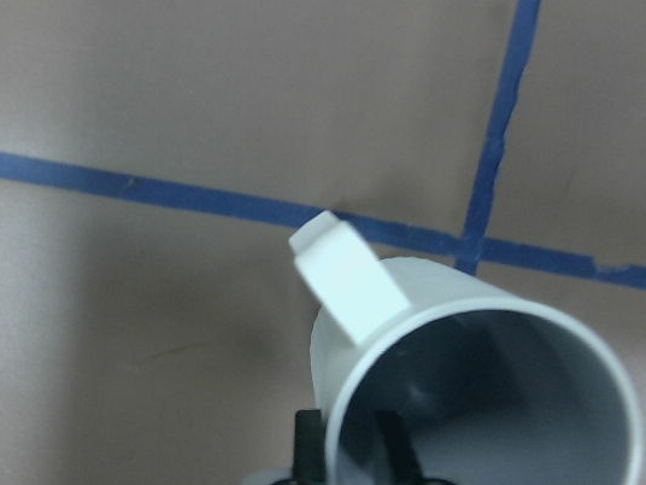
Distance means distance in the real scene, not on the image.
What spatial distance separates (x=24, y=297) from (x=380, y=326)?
156 millimetres

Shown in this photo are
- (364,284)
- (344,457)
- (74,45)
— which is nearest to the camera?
(364,284)

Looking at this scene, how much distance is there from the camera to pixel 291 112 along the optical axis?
0.23m

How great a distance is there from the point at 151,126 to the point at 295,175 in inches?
2.38

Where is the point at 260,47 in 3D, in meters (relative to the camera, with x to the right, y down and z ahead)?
(-0.024, -0.076, 0.221)

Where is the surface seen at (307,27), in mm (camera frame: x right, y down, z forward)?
(-6, -84, 221)

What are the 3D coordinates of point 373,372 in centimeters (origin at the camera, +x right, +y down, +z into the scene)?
(2.1, 5.4, 23.4)

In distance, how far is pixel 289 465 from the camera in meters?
0.25

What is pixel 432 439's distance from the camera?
21.9 cm

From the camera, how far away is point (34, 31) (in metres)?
0.21

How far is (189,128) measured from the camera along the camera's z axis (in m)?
0.22

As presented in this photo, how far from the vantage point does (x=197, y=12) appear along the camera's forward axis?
216 millimetres

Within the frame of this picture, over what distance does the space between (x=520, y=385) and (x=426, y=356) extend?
41 millimetres

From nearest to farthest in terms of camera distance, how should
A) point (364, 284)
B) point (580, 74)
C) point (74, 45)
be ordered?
1. point (364, 284)
2. point (74, 45)
3. point (580, 74)

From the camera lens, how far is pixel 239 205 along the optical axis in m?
0.23

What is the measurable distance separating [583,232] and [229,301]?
0.16 meters

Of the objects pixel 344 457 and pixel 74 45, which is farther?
pixel 74 45

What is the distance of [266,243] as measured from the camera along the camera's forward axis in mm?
235

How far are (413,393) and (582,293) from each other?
9.0cm

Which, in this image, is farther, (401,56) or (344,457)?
(401,56)

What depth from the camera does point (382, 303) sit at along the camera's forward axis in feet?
0.51

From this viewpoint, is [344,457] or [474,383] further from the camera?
[474,383]

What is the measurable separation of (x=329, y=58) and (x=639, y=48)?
129 millimetres
